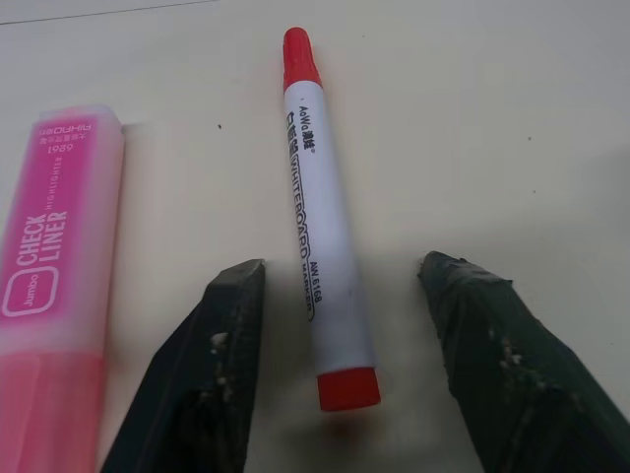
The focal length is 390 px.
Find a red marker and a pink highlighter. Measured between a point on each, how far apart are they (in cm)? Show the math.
Red marker: at (325, 236), depth ~ 9.9 cm
Pink highlighter: at (55, 276), depth ~ 9.3 cm
Offset in the image plane ~ 6.6 cm
Depth offset = 9.9 - 9.3 = 0.6 cm
Straight-line distance = sqrt(offset in the image plane**2 + depth offset**2) = sqrt(6.6**2 + 0.6**2) = 6.6 cm
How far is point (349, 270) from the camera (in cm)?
9.6
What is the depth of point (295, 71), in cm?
13.3
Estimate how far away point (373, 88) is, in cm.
14.0
